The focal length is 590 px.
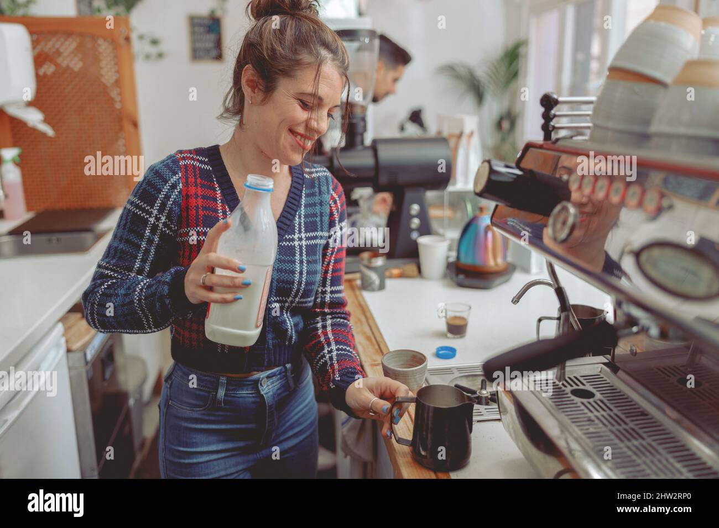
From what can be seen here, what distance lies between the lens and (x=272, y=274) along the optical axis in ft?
3.80

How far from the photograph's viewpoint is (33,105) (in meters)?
2.67

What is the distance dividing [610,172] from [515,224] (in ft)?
0.91

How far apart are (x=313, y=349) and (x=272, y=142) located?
44 cm

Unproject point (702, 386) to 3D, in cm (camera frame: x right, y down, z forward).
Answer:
(51, 18, 88)

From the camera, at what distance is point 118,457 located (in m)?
2.22

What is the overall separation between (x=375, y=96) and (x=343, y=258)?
1.50m

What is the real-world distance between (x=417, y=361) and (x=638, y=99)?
71 cm

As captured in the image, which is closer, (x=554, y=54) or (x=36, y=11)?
(x=36, y=11)

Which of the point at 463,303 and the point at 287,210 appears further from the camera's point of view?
the point at 463,303

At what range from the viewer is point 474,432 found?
107cm

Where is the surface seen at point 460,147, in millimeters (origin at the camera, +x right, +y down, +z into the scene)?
(427, -492, 2486)

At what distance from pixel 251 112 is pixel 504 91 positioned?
4697 millimetres

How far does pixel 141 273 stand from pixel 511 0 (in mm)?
5106

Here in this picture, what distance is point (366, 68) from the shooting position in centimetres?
208

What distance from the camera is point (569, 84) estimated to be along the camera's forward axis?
469 cm

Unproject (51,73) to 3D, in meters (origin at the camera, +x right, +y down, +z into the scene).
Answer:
(-1.39, -0.86, 2.65)

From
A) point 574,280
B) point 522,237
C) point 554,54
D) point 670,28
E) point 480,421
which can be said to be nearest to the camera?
point 670,28

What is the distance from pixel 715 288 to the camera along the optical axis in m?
0.59

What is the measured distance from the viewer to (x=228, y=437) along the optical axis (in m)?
1.21

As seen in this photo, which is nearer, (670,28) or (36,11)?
(670,28)

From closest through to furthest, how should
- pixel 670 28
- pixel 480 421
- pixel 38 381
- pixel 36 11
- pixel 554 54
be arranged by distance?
pixel 670 28 → pixel 480 421 → pixel 38 381 → pixel 36 11 → pixel 554 54

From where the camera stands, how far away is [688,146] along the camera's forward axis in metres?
0.65
